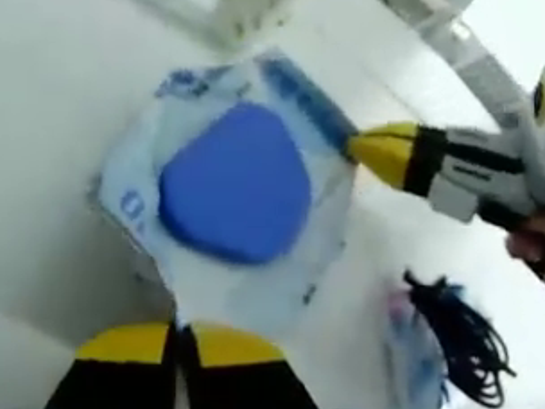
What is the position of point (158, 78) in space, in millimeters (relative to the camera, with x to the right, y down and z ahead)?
(-68, -77, 215)

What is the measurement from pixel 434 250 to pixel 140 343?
30.5 cm

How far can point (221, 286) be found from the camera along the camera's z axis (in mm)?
153

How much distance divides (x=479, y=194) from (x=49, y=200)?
223 millimetres

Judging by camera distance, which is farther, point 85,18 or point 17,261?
point 85,18

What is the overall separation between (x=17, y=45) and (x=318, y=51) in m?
0.315

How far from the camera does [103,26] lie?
0.678 feet

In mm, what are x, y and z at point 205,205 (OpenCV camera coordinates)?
(-27, 0, 154)

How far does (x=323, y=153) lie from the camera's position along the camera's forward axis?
0.252 m

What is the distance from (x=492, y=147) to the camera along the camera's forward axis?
0.736ft

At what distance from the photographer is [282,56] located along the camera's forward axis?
24.6 centimetres

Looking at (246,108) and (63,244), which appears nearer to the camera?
(63,244)

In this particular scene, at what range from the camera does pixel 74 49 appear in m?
0.183

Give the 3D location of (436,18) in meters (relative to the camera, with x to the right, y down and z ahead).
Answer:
(1.486, -1.469, 2.753)

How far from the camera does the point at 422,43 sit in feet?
3.088

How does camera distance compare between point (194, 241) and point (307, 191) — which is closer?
point (194, 241)

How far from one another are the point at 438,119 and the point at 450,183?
42.9cm

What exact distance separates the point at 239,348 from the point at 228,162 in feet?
0.315

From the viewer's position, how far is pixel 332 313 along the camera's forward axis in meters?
0.212

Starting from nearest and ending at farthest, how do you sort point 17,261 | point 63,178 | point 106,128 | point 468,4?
1. point 17,261
2. point 63,178
3. point 106,128
4. point 468,4

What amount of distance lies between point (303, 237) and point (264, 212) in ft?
0.122

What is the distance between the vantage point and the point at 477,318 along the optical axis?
0.265 meters

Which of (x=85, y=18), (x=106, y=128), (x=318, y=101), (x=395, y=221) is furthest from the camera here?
(x=395, y=221)
